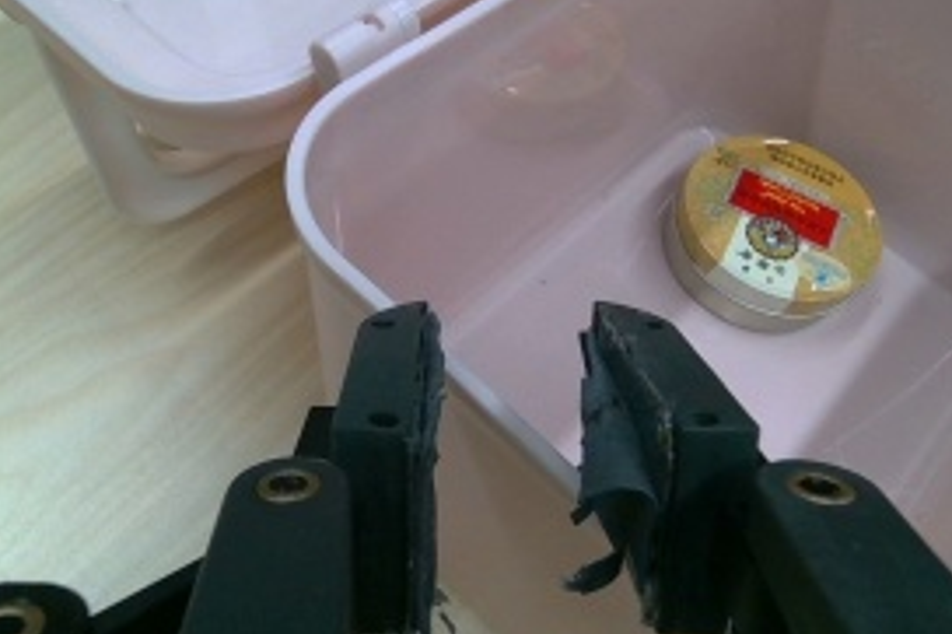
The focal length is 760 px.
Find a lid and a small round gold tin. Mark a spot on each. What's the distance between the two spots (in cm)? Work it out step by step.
Lid: pixel (187, 5), depth ~ 18.2 cm
Small round gold tin: pixel (771, 225), depth ~ 25.6 cm
Gap in the image plane ~ 17.7 cm
Depth gap = 25.6 - 18.2 = 7.4 cm
Distance = sqrt(gap in the image plane**2 + depth gap**2) = sqrt(17.7**2 + 7.4**2) = 19.2 cm
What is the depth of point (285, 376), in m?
0.241
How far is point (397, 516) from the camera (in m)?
0.076
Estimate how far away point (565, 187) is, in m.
0.256
